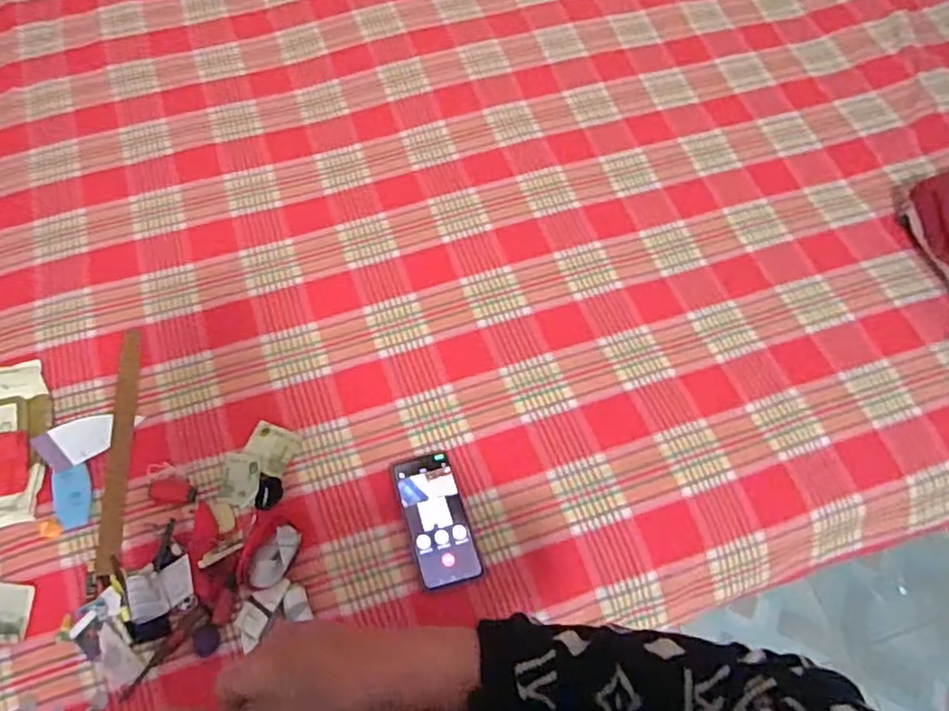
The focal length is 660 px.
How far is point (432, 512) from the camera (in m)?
0.81
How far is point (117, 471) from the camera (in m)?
0.85
